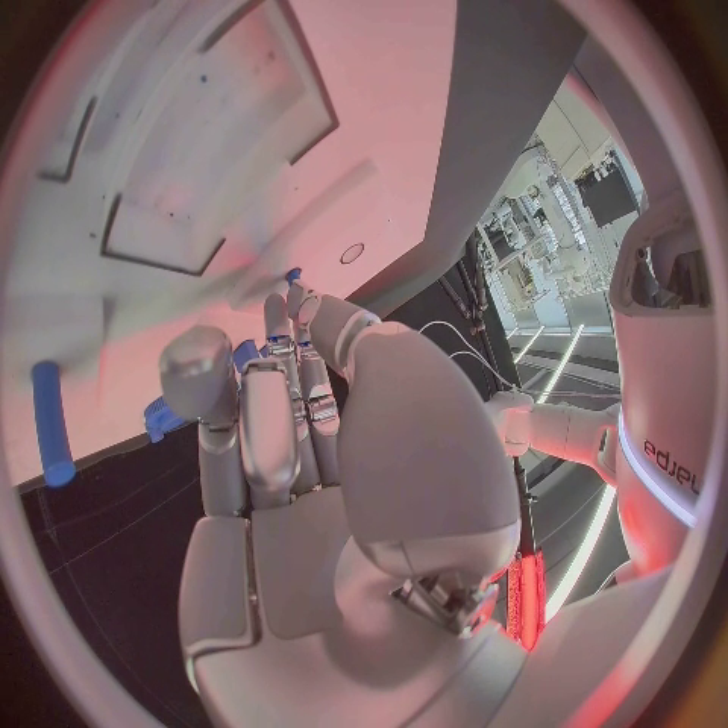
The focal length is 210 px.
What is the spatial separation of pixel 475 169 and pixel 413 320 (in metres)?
0.539

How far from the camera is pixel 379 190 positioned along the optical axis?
0.110 metres

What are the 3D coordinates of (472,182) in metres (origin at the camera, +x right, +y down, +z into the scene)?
(0.120, -0.150, 0.161)

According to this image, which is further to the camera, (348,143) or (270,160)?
(348,143)

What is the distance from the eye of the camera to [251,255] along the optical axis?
9.4 centimetres

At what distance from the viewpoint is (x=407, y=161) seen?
0.097m

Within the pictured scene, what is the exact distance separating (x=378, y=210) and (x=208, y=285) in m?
0.115

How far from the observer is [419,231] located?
0.203m

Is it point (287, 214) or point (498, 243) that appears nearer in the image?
point (287, 214)

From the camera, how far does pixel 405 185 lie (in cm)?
11.9

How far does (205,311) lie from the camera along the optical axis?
0.348ft

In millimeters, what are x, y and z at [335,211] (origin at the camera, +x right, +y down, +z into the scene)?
(-12, -69, 104)

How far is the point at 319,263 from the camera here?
0.141 m

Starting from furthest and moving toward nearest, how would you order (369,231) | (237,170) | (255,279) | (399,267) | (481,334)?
(481,334), (399,267), (369,231), (255,279), (237,170)

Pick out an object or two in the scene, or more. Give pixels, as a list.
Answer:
- slim blue cylindrical rod [49, 422]

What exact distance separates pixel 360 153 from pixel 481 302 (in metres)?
0.673

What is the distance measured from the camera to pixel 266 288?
12.8cm
